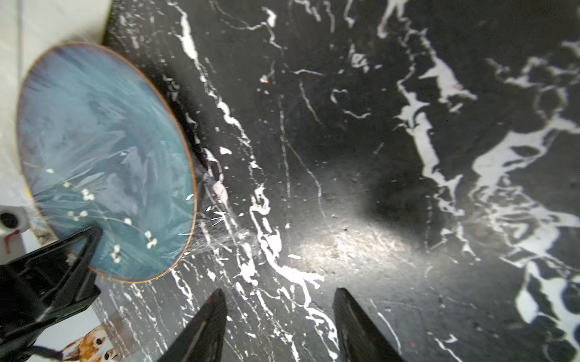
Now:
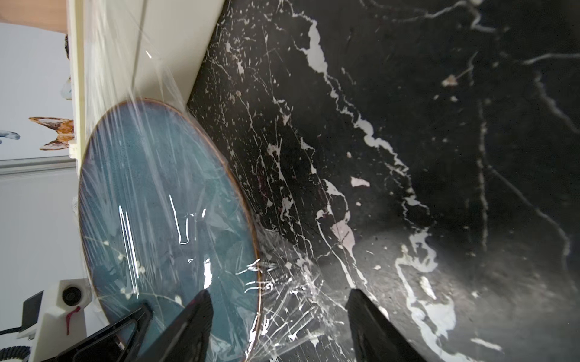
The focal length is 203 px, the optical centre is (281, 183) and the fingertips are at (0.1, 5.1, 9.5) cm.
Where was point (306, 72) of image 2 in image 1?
[183, 57]
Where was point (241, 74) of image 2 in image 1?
[137, 49]
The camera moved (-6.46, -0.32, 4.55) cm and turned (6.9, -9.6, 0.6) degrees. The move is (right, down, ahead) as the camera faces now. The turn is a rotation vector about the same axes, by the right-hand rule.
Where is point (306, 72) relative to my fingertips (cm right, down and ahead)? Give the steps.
In image 1: (183, 57)
Lens distortion: small
With the camera's turn undone = (183, 57) rotated by (-6.9, 9.6, -0.6) degrees = (226, 96)
Parallax in x = 226 - 306 = -80 px
Pixels from centre = 226 - 281 = -55 px
Depth = (focal length × move right - pixels from centre × move ahead) / parallax = (203 × (-6.46) - (-55) × 4.55) / (-80) = (-1311.38 - (-250.25)) / (-80) = -1061.13 / (-80) = 13.3 cm
Right of the camera ≈ 1.6 cm
Down from the camera ≈ -6.8 cm
From the fingertips = (right, down, depth) - fingertips = (1.6, -6.8, 13.3) - (0.1, 5.1, 9.5) = (1.5, -11.9, 3.8) cm
Between the fingers? no
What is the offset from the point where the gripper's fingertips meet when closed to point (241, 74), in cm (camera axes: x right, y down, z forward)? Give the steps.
In image 1: (137, 49)
Lens distortion: small
With the camera's turn undone = (137, 49) rotated by (-6.9, 9.6, -0.6) degrees = (189, 93)
Parallax in x = 189 - 241 = -52 px
Pixels from centre = 189 - 281 = -92 px
Depth = (focal length × move right - pixels from centre × move ahead) / parallax = (203 × (-6.46) - (-92) × 4.55) / (-52) = (-1311.38 - (-418.6)) / (-52) = -892.78 / (-52) = 17.2 cm
Right of the camera ≈ -3.3 cm
Down from the camera ≈ -8.5 cm
From the fingertips = (right, down, depth) - fingertips = (-3.3, -8.5, 17.2) - (0.1, 5.1, 9.5) = (-3.4, -13.6, 7.7) cm
Between the fingers? no
